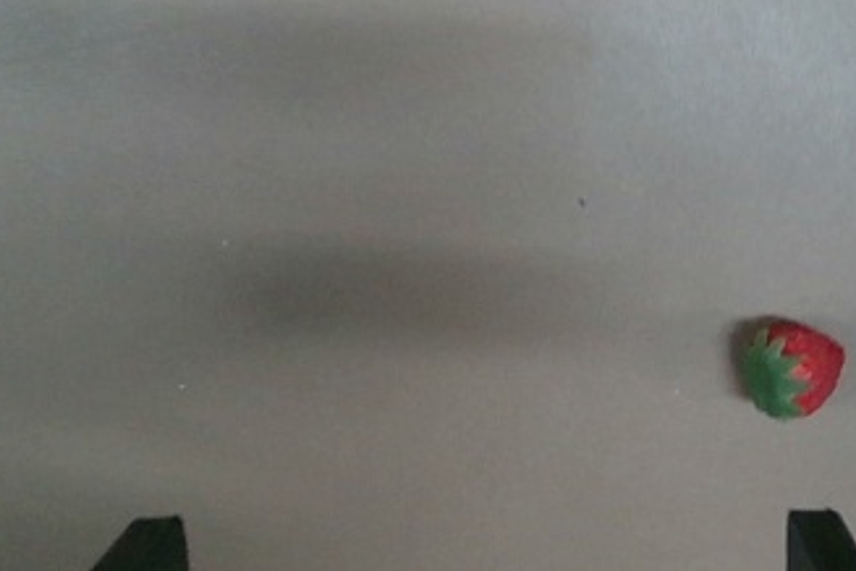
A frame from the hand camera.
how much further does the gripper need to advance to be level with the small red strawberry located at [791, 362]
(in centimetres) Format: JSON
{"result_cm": 16.2}
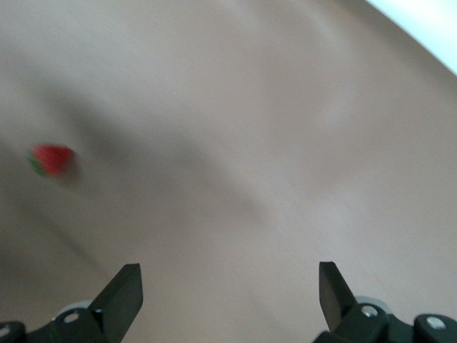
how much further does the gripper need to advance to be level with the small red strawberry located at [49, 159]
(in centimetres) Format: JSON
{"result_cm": 14.8}
